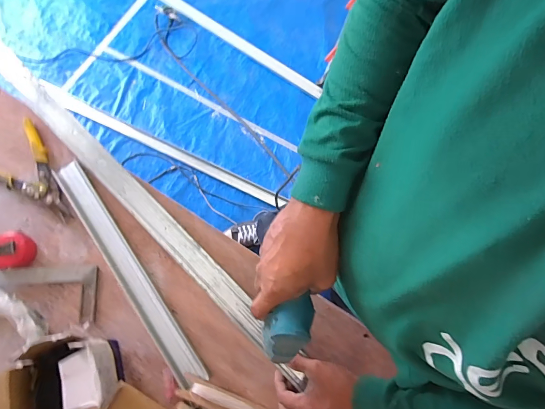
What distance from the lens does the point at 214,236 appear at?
2.160ft

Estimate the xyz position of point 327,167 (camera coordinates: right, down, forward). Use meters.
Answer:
(0.053, -0.035, 0.343)

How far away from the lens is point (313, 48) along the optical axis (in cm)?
159.1

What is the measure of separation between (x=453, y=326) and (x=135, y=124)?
1.457 meters

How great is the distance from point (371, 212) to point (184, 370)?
0.448 metres

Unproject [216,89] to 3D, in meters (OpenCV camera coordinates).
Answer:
(-0.242, -0.495, 1.518)

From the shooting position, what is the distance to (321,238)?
14.09 inches

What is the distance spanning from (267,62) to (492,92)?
1.472m

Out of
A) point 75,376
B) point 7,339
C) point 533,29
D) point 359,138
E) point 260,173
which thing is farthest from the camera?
point 260,173

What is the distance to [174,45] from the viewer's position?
157.5cm

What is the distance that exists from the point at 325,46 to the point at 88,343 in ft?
4.885

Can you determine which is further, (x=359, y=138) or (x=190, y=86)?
(x=190, y=86)

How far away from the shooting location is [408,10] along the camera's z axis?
0.978 feet

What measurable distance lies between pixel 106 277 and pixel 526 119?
641 mm

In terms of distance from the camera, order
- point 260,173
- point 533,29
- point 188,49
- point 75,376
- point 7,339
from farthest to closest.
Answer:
1. point 188,49
2. point 260,173
3. point 7,339
4. point 75,376
5. point 533,29

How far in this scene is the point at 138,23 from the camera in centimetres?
156.2

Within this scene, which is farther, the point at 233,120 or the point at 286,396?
the point at 233,120

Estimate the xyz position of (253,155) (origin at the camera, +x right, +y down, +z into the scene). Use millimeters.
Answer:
(-80, -200, 1440)

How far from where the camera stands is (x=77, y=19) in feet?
5.236

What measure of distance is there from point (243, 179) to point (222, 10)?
829 mm

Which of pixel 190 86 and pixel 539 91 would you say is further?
pixel 190 86

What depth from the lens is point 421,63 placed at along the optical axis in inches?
9.54

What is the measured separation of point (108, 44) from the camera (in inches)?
60.67
